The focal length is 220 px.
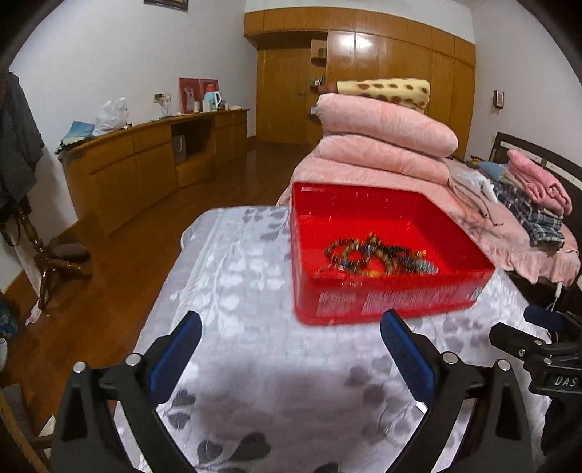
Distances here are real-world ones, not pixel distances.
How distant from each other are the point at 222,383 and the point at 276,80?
13.447ft

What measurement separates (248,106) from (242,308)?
384.8cm

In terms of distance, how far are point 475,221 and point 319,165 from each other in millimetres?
676

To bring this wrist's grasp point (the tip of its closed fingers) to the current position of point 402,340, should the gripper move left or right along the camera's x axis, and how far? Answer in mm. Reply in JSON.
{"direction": "right", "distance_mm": 48}

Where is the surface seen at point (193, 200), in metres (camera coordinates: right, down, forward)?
(-0.743, -0.359, 1.557)

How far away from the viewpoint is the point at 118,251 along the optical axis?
105.2 centimetres

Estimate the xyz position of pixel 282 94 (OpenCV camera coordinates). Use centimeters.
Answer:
(-14.3, -258.3, 311.9)

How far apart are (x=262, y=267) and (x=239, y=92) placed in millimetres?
3558

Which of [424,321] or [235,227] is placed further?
[235,227]

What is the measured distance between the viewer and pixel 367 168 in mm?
873

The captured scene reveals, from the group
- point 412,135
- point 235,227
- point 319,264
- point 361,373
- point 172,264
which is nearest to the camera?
point 361,373

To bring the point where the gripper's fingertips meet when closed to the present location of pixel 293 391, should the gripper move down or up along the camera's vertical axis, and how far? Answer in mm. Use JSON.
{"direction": "down", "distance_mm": 81}

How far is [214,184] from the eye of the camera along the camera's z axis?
1.816 metres

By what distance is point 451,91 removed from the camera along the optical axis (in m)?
1.980

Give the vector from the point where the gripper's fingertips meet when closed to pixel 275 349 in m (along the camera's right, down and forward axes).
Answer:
(-0.014, 0.057, 0.058)

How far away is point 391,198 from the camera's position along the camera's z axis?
0.371 meters

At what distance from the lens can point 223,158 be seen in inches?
85.27

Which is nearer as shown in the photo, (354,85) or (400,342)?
(400,342)

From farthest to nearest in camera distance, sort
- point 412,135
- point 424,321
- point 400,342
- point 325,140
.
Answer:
1. point 325,140
2. point 412,135
3. point 424,321
4. point 400,342

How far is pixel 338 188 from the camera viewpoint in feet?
1.180

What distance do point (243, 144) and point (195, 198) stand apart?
133.4 centimetres

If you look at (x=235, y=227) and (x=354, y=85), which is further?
(x=354, y=85)

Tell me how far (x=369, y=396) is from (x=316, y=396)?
4.5 centimetres

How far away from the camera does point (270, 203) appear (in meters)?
1.559

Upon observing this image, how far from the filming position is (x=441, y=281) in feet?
0.596

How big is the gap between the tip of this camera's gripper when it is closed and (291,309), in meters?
0.102

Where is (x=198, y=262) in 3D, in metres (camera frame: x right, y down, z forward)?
(-0.123, 0.019, 0.277)
